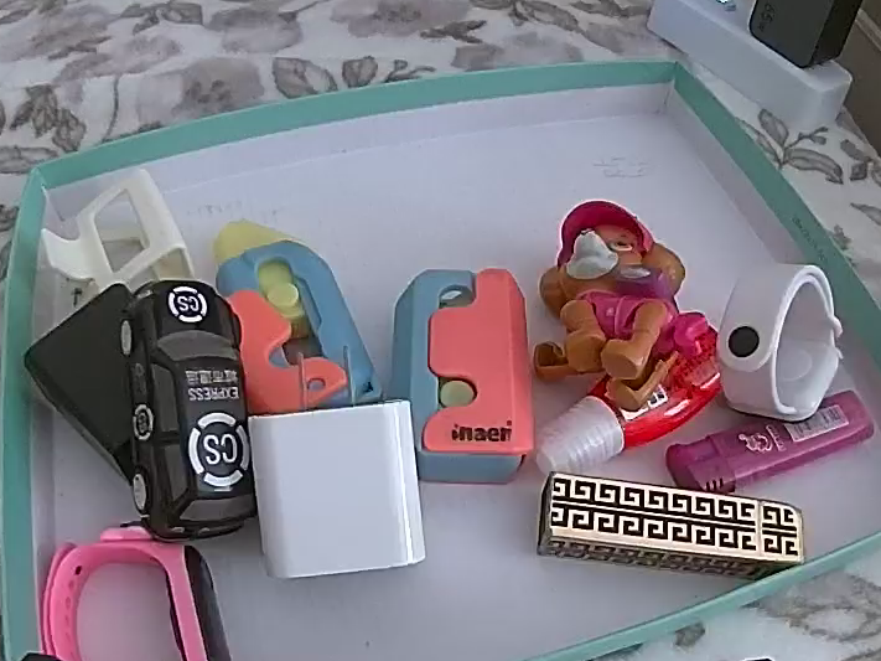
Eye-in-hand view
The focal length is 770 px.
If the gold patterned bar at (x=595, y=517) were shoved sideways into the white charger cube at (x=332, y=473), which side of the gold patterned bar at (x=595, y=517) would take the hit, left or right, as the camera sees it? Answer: Left.
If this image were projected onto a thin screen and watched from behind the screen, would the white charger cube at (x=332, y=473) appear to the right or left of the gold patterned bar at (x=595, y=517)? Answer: Right.
